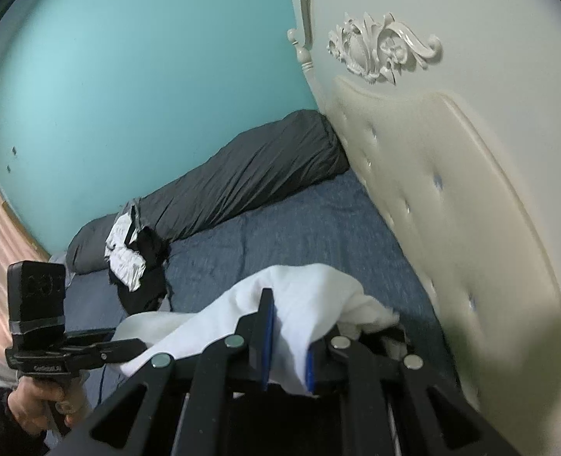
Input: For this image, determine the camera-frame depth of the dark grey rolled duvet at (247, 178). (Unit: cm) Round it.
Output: approximately 74 centimetres
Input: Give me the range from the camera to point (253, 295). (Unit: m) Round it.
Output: approximately 0.13 metres
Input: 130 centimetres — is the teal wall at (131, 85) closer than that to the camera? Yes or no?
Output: yes
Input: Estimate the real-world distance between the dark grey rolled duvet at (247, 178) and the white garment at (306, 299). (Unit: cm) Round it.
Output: approximately 68 centimetres
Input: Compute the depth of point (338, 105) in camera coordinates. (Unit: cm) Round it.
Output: approximately 49 centimetres
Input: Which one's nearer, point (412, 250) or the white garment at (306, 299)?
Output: the white garment at (306, 299)
